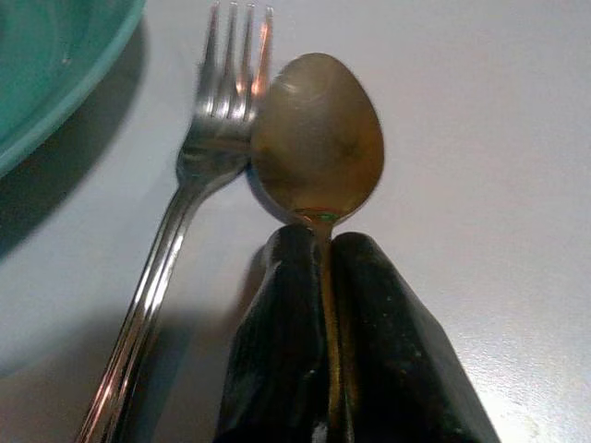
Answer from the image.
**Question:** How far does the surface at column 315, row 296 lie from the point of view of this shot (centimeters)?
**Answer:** 7 centimeters

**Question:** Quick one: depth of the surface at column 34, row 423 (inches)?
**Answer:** 3 inches

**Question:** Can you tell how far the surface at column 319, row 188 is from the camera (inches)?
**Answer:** 4 inches

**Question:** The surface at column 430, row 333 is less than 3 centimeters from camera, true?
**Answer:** Nope

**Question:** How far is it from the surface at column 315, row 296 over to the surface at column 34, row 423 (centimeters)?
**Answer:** 7 centimeters

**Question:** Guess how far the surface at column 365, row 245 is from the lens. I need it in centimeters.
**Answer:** 9 centimeters

